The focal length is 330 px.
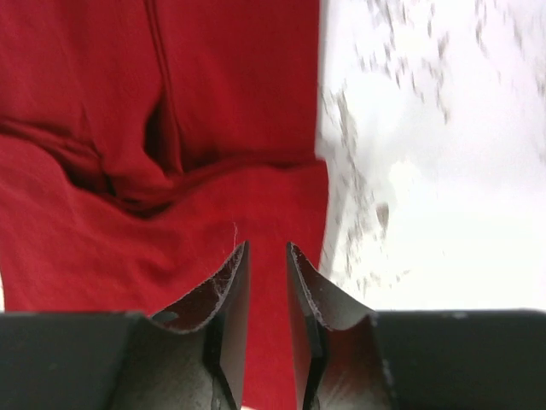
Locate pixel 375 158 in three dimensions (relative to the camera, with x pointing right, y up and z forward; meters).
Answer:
(0.058, 0.026, 0.186)

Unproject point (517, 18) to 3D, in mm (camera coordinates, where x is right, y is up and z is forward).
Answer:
(112, 85, 151)

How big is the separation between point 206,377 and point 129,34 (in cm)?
19.3

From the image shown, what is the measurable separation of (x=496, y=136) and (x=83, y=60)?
0.232m

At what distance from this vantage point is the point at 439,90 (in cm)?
16.7

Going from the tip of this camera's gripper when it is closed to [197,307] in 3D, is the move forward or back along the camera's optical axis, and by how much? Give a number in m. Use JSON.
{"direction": "back", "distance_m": 0.069}

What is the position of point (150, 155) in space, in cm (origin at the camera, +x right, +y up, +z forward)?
(-7.5, 3.1, 20.6)

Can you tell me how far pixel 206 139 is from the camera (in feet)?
0.660

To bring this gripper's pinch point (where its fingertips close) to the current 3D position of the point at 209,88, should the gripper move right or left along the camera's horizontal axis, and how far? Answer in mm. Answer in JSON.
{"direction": "left", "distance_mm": 33}

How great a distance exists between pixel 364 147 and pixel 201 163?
9.8 centimetres

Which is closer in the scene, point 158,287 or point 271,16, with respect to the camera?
point 271,16

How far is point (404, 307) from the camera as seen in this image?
0.213 meters

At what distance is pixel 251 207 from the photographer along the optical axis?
20.4 cm

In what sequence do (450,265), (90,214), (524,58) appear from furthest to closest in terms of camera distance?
(90,214), (450,265), (524,58)

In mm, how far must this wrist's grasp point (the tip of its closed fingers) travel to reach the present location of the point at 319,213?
61

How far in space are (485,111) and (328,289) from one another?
0.135 metres

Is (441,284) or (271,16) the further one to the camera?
(441,284)

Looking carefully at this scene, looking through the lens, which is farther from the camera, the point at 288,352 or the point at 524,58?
the point at 288,352

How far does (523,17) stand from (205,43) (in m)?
0.153

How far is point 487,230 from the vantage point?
0.600 feet

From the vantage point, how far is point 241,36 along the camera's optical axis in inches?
6.92

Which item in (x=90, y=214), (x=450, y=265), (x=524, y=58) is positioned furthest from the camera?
(x=90, y=214)

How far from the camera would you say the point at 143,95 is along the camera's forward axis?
19.4cm

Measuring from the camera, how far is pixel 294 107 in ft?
0.599

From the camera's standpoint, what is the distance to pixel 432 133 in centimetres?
17.4

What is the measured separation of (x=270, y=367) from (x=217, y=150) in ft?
0.513

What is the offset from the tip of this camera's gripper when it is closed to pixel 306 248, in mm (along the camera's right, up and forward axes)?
(24, -6, 59)
